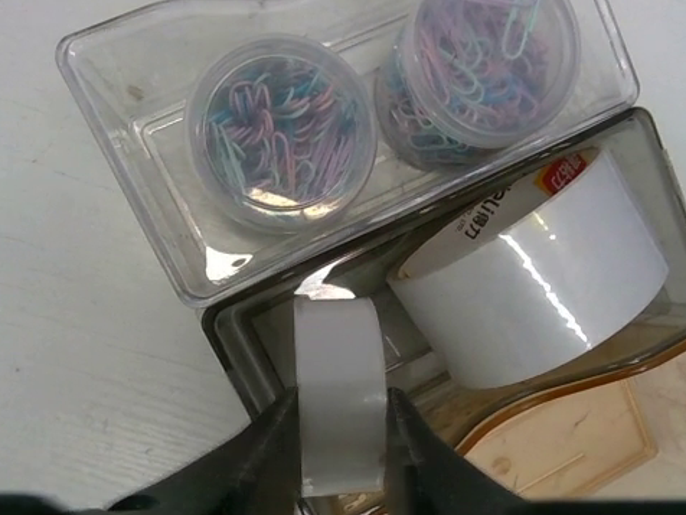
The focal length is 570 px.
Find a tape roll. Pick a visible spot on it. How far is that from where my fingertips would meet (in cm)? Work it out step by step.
Where the fingertips would meet: at (343, 400), depth ≈ 14.9 cm
Tape roll: at (535, 277), depth ≈ 16.2 cm
Ahead = object depth - fingertip depth = 16.2 - 14.9 = 1.3 cm
Right of the fingertips ≈ 5.4 cm
Down from the fingertips ≈ -3.4 cm
Total distance = sqrt(ahead^2 + right^2 + down^2) = sqrt(1.3^2 + 5.4^2 + (-3.4)^2) = 6.5 cm
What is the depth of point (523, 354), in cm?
17.1
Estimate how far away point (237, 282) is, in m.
0.17
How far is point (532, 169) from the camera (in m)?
0.19
